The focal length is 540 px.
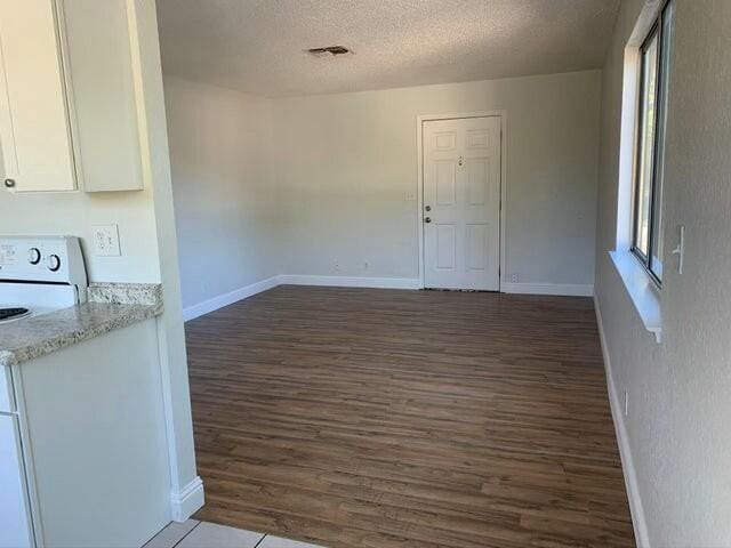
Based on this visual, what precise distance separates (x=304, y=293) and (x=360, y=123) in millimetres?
2218

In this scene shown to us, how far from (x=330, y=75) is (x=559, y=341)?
3.46 metres

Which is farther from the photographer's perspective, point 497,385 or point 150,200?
point 497,385

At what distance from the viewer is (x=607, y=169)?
4.46 meters

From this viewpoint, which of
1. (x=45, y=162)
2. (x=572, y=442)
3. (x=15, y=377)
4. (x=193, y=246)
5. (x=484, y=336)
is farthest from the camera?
(x=193, y=246)

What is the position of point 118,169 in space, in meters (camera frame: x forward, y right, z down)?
(1.93, -0.89, -0.38)

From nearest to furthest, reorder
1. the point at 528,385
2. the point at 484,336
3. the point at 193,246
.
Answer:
the point at 528,385, the point at 484,336, the point at 193,246

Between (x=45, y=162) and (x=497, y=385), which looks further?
(x=497, y=385)

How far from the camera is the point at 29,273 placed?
2119mm

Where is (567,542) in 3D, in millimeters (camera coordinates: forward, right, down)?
(1976, 743, 992)

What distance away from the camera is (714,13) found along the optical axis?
1.16 m

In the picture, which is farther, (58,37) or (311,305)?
(311,305)

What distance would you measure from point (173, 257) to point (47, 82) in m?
0.73

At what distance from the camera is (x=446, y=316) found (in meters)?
5.35

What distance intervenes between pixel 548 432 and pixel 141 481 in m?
1.99

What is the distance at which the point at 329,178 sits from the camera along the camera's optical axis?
22.6ft

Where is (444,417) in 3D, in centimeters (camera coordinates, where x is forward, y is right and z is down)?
(307, 45, 82)

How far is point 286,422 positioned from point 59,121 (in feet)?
6.36

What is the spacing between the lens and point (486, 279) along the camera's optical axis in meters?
6.43

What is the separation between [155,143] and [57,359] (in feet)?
2.77

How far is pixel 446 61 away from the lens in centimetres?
498

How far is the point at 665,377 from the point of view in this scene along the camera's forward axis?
1590 mm

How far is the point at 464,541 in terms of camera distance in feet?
6.59
